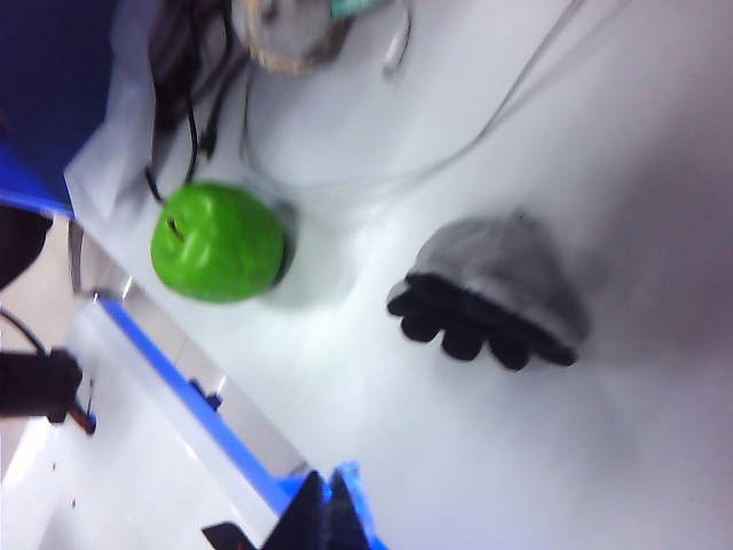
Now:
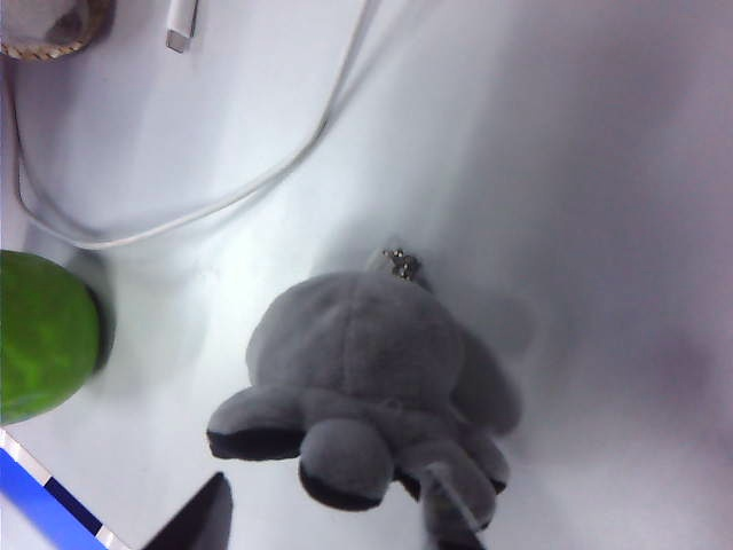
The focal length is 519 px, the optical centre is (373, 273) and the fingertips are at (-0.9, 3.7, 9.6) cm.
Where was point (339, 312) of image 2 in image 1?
[488, 230]
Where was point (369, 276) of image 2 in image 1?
[505, 221]
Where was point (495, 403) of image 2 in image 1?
[574, 321]
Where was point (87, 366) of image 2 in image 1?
[272, 277]
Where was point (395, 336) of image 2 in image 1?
[521, 251]
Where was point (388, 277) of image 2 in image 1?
[516, 224]
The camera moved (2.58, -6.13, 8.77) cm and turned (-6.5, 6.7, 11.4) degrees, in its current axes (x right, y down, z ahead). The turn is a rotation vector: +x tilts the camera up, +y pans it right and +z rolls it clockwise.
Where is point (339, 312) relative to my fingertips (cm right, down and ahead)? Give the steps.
Match in image 1: (488, 230)
Lens distortion: small
With the camera's turn undone = (488, 230) rotated by (6.5, -6.7, -11.4) degrees = (411, 155)
Disparity in y = 155 - 312 = -157 px
Pixels from centre = 155 - 273 = -118 px
Depth = (focal length * move down - pixels from centre * move ahead) / disparity = (519 * (-6.13) - (-118) * 8.77) / (-157) = (-3181.47 - (-1034.86)) / (-157) = -2146.61 / (-157) = 13.7 cm
Right of the camera = (x - centre x) * depth / focal length = (339 - 373) * 13.7 / 519 = -0.9 cm
Down from the camera = (y - centre y) * depth / focal length = (312 - 273) * 13.7 / 519 = 1.0 cm
From the fingertips = (right, down, depth) - fingertips = (-0.9, 1.0, 13.7) - (-0.9, 3.7, 9.6) = (0.0, -2.7, 4.1) cm
If I closed now, would that point be between the fingertips? no
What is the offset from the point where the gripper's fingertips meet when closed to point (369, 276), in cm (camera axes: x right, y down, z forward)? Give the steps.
Match in image 1: (505, 221)
Lens distortion: small
With the camera's turn undone = (505, 221) rotated by (6.5, -6.7, -11.4) degrees = (426, 143)
Disparity in y = 143 - 276 = -133 px
Pixels from centre = 143 - 273 = -130 px
Depth = (focal length * move down - pixels from centre * move ahead) / disparity = (519 * (-6.13) - (-130) * 8.77) / (-133) = (-3181.47 - (-1140.1)) / (-133) = -2041.37 / (-133) = 15.3 cm
Right of the camera = (x - centre x) * depth / focal length = (369 - 373) * 15.3 / 519 = -0.1 cm
Down from the camera = (y - centre y) * depth / focal length = (276 - 273) * 15.3 / 519 = 0.1 cm
From the fingertips = (right, down, depth) - fingertips = (-0.1, 0.1, 15.3) - (-0.9, 3.7, 9.6) = (0.8, -3.6, 5.7) cm
If I closed now, would that point be between the fingertips? no
